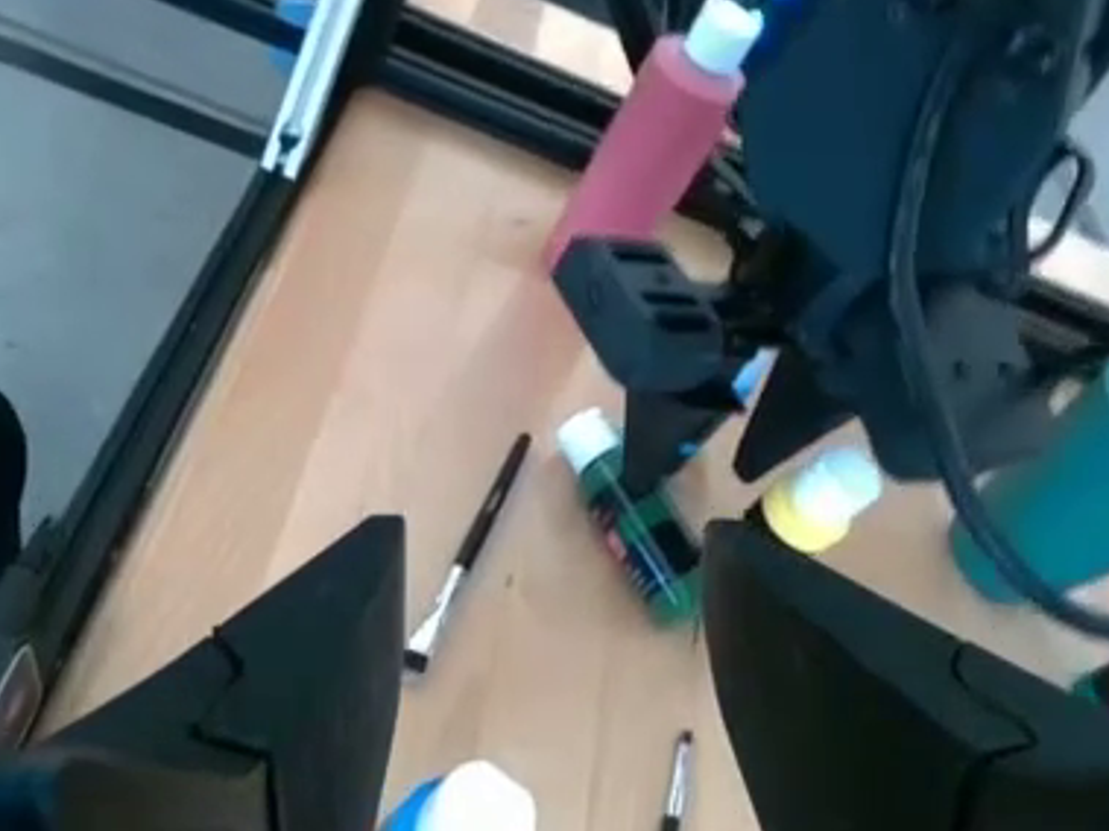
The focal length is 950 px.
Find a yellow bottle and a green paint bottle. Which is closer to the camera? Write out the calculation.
Yellow bottle: at (809, 507), depth: about 36.9 cm
Green paint bottle: at (639, 522), depth: about 40.6 cm
Depths: 36.9 < 40.6
Closer: yellow bottle
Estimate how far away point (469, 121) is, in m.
0.58
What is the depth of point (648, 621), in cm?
41.1
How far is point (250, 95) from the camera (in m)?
1.85
